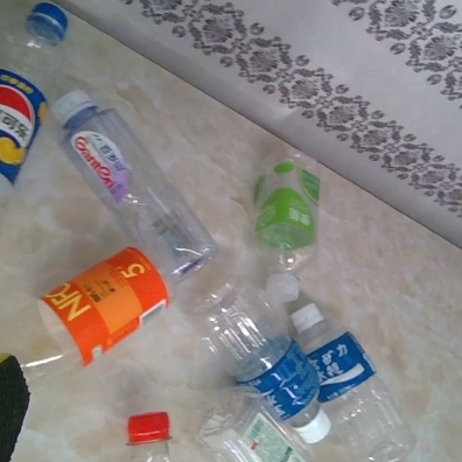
If the photo were rotated 90 degrees clockwise, would the green bottle located at x=287, y=209 appear above or below the NFC bottle located at x=103, y=302?
(A) above
(B) below
(B) below
To bring the camera into contact with one of the NFC bottle located at x=103, y=302 or the green bottle located at x=287, y=209, which needs less travel?
(A) the green bottle
(B) the NFC bottle
(B) the NFC bottle
With a horizontal ruler's zero at the left edge of the photo, which has the smaller reading, the NFC bottle located at x=103, y=302 or the green bottle located at x=287, y=209?
(A) the green bottle
(B) the NFC bottle
(B) the NFC bottle
